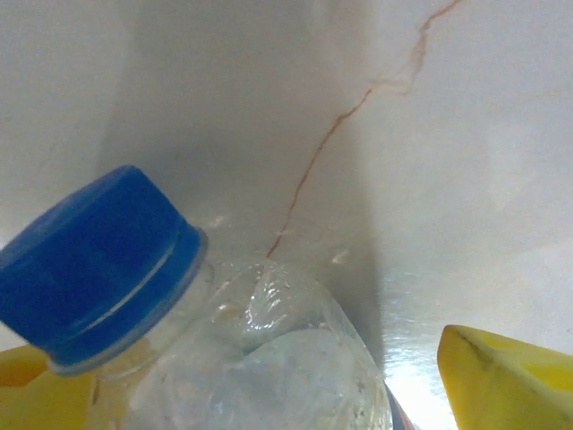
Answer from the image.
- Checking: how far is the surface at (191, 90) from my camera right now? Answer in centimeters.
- 7.2 centimeters
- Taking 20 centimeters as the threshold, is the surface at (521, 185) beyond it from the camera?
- no
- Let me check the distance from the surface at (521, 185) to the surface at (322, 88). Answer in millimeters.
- 63 millimeters
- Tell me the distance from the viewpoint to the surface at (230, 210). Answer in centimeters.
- 8.7 centimeters
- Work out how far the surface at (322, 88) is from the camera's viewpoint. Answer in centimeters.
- 7.5 centimeters
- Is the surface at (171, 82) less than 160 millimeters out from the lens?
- yes
